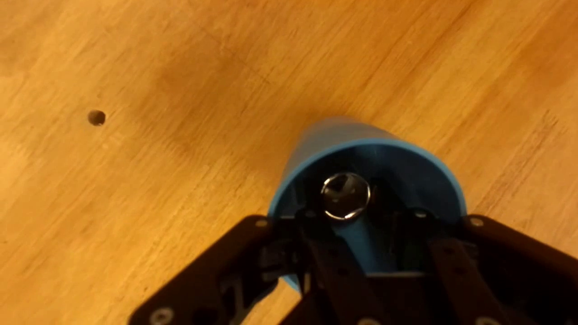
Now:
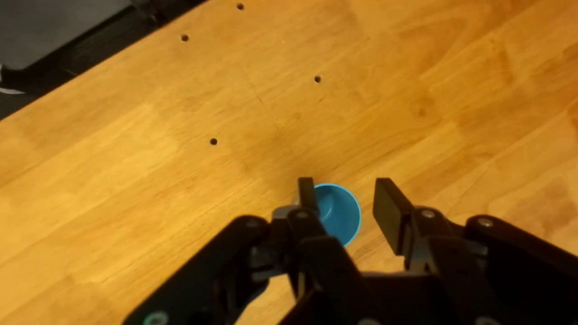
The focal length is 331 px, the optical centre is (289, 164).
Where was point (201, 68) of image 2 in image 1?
out of view
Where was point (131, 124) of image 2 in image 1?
out of view
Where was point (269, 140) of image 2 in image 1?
[212, 73]
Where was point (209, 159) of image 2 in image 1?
[103, 157]
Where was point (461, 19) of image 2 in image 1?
out of view
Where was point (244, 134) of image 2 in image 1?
[153, 79]
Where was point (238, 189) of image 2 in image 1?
[188, 197]
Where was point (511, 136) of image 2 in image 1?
out of view
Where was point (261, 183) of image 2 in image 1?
[229, 167]
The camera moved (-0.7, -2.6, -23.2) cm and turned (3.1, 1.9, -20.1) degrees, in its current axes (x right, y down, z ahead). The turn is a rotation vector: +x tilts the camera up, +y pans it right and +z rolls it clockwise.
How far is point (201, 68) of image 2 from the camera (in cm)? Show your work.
Match in image 1: out of view, so can't triangulate
Depth by eye ~ 41.4 cm
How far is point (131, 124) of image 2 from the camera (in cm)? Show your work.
Match in image 1: out of view, so can't triangulate
Depth by eye ~ 41.2 cm
